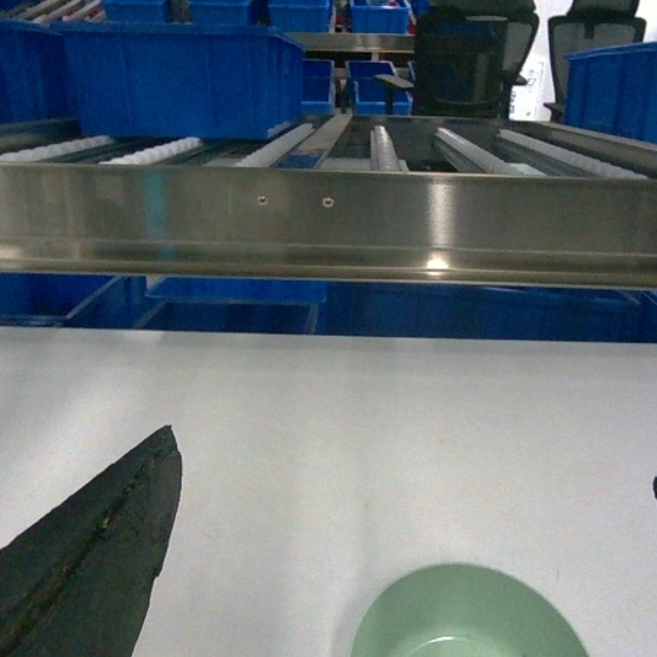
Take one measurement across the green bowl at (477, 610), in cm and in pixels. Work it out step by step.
Real size: about 10.7 cm
Endpoints: (367, 610), (557, 610)
Size in pixels = 557 - 367 = 190 px
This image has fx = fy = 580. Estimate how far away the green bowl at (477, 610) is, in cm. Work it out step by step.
Depth = focal length * real size / size in pixels = 580 * 10.7 / 190 = 32.7 cm
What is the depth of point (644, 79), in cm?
103.6
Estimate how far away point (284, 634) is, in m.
0.335
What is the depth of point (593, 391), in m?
0.556
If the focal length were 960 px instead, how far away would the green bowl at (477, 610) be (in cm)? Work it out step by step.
Depth = focal length * real size / size in pixels = 960 * 10.7 / 190 = 54.1 cm
